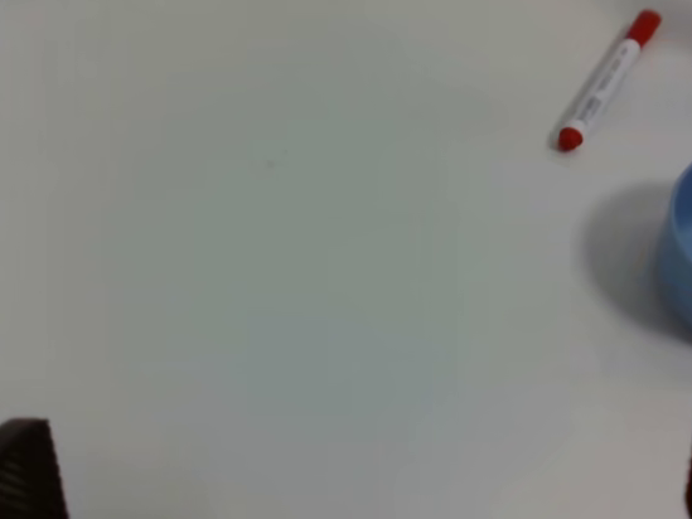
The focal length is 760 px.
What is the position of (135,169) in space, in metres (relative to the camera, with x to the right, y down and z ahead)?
(-0.144, -0.062, 0.524)

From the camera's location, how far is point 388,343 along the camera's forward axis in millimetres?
434

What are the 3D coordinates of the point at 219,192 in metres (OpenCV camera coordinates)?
(-0.084, -0.045, 0.509)

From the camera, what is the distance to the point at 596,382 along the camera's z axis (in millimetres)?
414

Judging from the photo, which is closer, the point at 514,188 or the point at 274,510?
the point at 274,510

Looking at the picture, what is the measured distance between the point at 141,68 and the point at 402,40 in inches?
7.93

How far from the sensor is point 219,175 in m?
0.52

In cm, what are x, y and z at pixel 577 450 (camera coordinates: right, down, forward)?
(11.8, 9.7, 39.2)

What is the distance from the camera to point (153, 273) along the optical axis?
0.47 meters

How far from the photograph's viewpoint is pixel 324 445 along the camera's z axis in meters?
0.40

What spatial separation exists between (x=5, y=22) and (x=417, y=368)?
18.07 inches

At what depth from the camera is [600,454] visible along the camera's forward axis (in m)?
0.39

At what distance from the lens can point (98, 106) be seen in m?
0.56

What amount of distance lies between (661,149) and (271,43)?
29.6 centimetres

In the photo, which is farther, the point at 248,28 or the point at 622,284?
the point at 248,28

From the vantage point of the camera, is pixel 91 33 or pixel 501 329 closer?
pixel 501 329

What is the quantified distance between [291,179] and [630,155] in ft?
0.74

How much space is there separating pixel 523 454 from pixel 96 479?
0.22 meters

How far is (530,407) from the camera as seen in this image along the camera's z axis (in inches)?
16.01

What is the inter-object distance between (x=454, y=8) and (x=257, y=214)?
254 mm

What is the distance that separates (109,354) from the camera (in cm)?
43.8
